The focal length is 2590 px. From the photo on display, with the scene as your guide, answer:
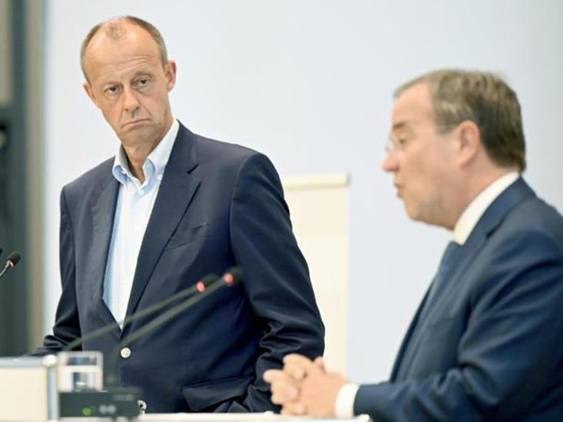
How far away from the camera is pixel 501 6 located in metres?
10.4

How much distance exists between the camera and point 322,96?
11056mm

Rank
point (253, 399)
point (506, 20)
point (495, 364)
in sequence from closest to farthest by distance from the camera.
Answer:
point (495, 364) → point (253, 399) → point (506, 20)

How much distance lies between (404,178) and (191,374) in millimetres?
1033

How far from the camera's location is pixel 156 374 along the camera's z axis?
5.96 metres

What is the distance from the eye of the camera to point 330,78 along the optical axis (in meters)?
11.0

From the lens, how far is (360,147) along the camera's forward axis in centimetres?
1091

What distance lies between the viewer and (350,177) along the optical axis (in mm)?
10469

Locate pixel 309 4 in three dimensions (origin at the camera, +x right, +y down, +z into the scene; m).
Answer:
(0.12, -0.89, 11.10)

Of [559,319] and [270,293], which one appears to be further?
[270,293]

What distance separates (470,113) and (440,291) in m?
0.35

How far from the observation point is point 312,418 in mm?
4351

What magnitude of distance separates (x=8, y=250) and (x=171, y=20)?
1.42 m

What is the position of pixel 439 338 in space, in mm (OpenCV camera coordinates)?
(296, 238, 4840)

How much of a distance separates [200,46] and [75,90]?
842 mm

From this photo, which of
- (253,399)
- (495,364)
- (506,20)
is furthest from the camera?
(506,20)

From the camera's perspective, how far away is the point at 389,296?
427 inches

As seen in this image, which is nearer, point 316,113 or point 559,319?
point 559,319

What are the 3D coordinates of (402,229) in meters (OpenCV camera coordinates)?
(0.51, 0.08, 10.80)

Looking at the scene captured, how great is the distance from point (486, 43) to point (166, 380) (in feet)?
15.5

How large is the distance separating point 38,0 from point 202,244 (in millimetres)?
6175

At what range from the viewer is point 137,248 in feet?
20.4

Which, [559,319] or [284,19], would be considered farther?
[284,19]
